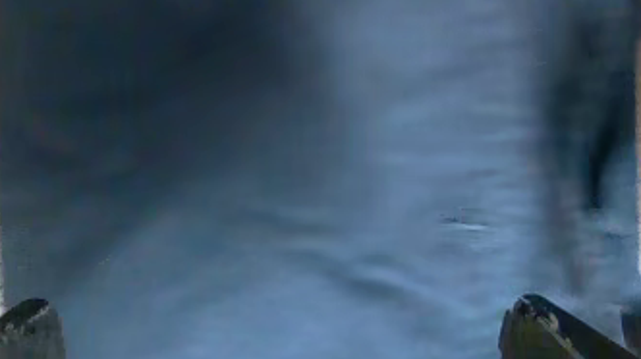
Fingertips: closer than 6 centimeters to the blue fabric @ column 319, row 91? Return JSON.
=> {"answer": false}
